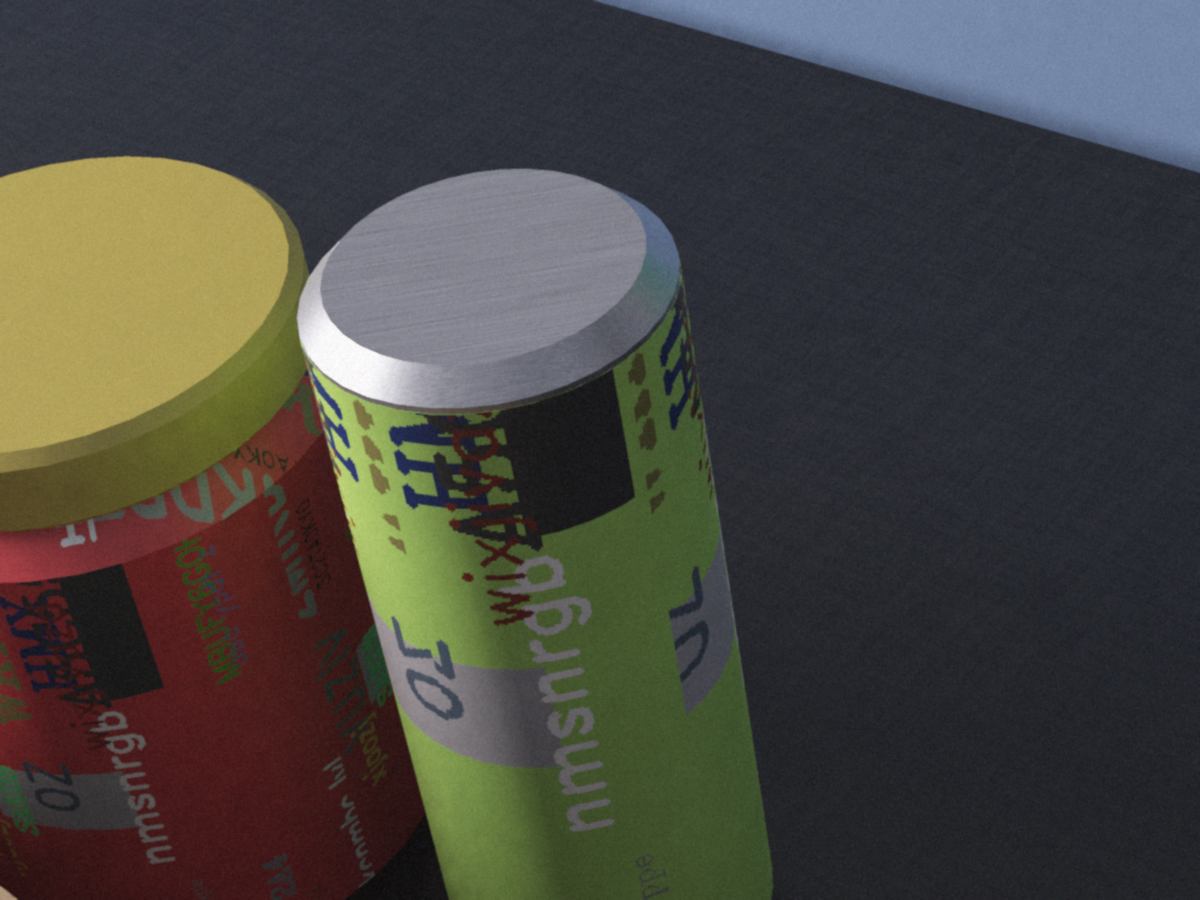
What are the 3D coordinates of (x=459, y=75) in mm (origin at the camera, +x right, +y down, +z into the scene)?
(-35, -92, 666)

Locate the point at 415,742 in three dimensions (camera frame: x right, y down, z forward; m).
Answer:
(-0.028, 0.044, 0.406)

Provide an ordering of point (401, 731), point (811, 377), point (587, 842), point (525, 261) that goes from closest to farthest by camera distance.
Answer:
point (525, 261)
point (587, 842)
point (401, 731)
point (811, 377)

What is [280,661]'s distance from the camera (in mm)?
419

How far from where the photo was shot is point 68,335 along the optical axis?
406mm

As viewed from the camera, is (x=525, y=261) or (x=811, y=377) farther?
(x=811, y=377)

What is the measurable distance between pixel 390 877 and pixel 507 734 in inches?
3.38

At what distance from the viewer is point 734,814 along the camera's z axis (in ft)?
1.37

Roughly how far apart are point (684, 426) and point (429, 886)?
12.5 centimetres

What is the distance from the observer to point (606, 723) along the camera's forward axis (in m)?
0.39

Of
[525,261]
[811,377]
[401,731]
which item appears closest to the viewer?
[525,261]

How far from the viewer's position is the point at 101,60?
2.286 feet

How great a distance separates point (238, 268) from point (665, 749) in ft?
0.32

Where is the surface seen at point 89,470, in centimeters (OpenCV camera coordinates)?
(-7.3, 0.3, 38.7)

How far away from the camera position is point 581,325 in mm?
352

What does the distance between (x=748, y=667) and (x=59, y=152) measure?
0.859 ft

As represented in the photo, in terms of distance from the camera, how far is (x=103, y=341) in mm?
403

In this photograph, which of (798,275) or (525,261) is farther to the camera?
(798,275)

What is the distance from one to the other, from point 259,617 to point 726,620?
7.2cm

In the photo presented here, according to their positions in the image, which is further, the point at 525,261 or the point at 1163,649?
the point at 1163,649

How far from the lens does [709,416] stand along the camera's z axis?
1.800ft

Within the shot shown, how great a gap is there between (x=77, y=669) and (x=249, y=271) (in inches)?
2.59

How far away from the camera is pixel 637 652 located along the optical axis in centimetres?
38.2
